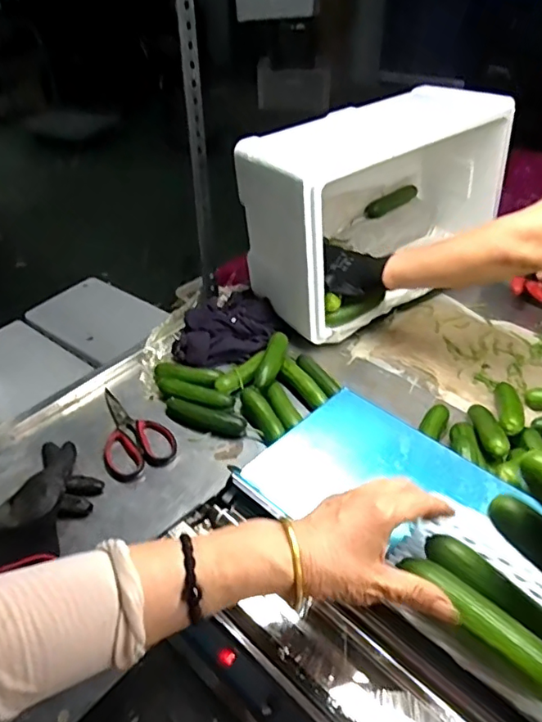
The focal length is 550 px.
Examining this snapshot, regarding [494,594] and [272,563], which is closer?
[272,563]

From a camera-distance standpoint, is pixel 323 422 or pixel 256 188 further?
pixel 256 188

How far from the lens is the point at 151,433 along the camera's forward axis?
0.801 metres

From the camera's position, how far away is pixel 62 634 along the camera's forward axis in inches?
11.98

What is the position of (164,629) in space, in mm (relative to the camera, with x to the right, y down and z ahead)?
(-67, 168, 344)

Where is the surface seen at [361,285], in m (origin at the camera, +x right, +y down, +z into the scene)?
(0.150, -0.126, 0.911)

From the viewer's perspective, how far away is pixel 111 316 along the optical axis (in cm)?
189.6

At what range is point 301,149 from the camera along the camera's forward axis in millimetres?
902

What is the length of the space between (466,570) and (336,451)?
0.584 feet

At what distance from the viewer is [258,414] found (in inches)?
32.14

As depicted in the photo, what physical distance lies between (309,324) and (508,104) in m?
0.494

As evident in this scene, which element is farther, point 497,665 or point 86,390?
point 86,390

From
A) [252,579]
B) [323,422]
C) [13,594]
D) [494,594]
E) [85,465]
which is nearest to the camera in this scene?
[13,594]

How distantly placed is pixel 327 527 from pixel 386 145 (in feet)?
2.453

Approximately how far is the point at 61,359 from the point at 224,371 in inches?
39.51

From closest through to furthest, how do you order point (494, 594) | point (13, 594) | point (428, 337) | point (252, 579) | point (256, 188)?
point (13, 594) < point (252, 579) < point (494, 594) < point (256, 188) < point (428, 337)

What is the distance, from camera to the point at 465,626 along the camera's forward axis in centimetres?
37.3

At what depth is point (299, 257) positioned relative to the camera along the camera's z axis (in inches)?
33.01

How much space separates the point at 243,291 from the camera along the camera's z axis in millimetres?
1040

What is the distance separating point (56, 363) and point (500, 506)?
1.544m

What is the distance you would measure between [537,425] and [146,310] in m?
1.470

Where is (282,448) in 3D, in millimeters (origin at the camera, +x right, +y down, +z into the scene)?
(11, 89, 560)

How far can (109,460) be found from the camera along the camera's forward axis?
0.759 metres
